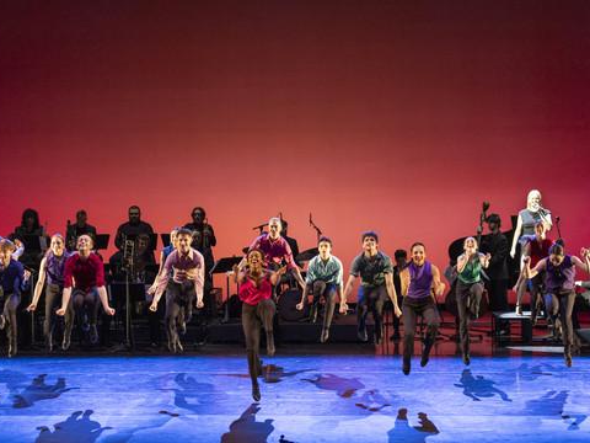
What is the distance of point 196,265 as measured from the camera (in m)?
10.8

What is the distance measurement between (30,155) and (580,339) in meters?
10.3

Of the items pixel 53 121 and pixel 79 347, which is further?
pixel 53 121

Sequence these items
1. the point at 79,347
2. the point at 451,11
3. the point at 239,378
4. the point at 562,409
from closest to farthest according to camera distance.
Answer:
the point at 562,409
the point at 239,378
the point at 79,347
the point at 451,11

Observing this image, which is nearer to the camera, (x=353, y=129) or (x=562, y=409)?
(x=562, y=409)

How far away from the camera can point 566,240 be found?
1510 centimetres

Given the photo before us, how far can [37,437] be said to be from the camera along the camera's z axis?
7.04 meters

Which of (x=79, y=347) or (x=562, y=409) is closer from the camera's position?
(x=562, y=409)

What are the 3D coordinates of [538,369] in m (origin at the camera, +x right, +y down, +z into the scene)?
(3.00, 1.82, 10.07)

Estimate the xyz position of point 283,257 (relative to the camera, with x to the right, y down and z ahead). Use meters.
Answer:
(-0.17, 0.52, 11.75)

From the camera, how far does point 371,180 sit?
50.2 ft

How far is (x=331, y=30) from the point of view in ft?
49.8

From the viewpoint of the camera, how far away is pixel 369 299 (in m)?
11.0

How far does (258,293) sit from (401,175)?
7687 millimetres

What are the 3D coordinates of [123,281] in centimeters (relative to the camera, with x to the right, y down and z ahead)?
(-262, 91, 1237)

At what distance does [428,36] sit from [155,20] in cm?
510

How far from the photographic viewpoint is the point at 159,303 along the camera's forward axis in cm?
1208

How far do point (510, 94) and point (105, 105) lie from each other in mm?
7612

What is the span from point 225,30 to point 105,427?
9.62m

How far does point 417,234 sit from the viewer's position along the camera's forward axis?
15314 millimetres

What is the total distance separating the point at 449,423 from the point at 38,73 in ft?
36.6

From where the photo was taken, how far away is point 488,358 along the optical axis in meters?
10.8

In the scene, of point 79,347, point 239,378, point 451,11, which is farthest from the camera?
point 451,11
